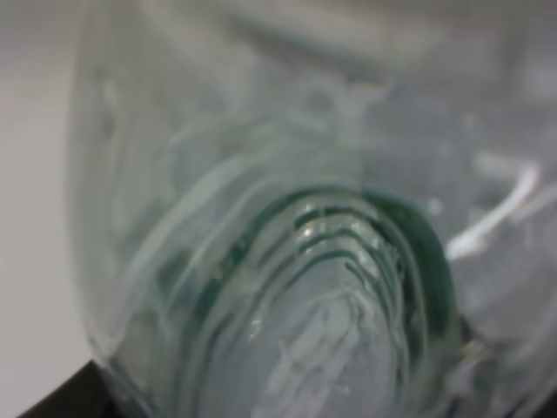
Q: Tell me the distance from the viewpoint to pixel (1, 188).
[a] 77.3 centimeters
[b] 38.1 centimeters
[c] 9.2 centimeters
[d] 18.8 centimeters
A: [d]
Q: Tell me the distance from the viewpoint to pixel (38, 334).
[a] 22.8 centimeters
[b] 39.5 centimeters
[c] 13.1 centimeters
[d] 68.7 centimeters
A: [a]
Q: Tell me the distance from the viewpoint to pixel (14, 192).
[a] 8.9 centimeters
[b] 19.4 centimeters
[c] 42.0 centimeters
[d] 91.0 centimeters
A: [b]
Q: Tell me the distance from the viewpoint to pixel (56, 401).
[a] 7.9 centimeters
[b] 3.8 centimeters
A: [a]
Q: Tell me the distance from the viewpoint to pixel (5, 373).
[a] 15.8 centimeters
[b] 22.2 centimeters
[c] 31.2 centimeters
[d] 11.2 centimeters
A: [b]
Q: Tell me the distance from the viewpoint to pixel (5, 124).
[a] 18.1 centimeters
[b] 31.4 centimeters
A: [a]
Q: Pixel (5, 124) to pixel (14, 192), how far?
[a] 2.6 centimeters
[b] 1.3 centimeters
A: [a]
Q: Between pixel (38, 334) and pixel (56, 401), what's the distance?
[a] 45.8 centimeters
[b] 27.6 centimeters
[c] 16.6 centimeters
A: [c]
